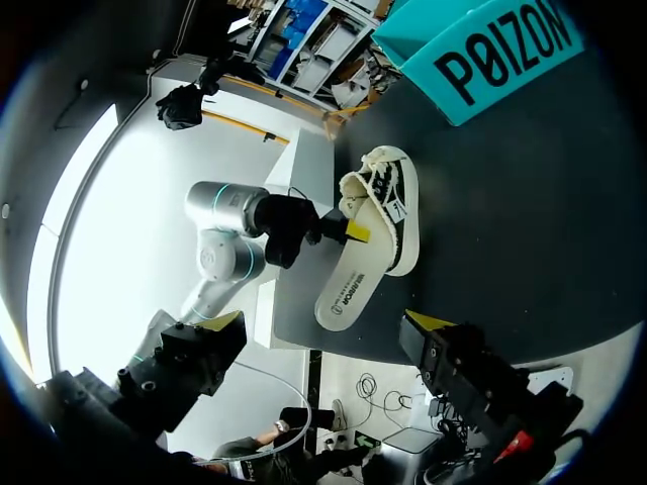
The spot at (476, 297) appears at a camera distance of 213 mm.
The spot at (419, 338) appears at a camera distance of 81 mm.
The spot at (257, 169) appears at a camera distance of 1843 mm.
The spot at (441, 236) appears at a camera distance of 286 mm.
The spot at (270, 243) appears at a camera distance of 329 mm.
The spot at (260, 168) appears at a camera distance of 1861 mm.
